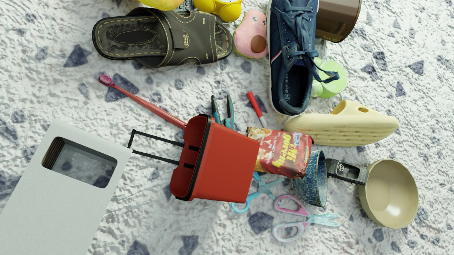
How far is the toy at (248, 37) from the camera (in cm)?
69.8
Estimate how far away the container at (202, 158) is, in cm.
55.9
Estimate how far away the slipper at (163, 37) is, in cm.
60.8
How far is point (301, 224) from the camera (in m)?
0.665
